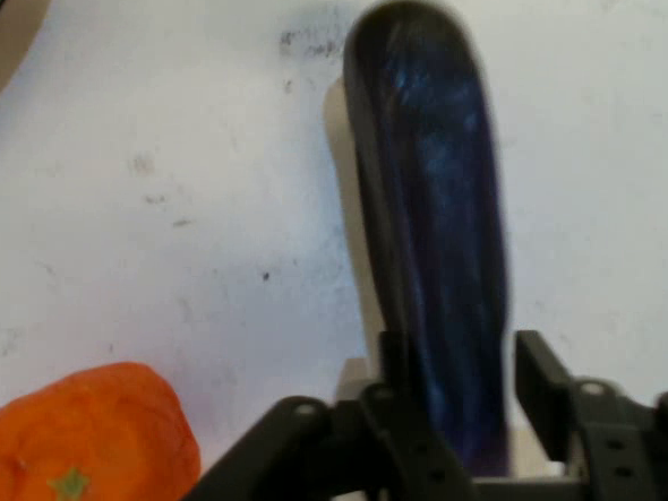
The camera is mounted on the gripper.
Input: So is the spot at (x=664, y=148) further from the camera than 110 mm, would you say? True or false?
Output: true
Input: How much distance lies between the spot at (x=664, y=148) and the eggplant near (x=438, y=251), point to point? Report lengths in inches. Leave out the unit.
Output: 5.5
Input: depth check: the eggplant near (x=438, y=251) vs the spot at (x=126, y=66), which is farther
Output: spot at (x=126, y=66)
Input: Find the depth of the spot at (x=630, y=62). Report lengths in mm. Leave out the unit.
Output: 264
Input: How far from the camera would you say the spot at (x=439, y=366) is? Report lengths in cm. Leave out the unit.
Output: 16.7
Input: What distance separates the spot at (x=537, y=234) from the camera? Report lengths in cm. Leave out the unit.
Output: 25.3
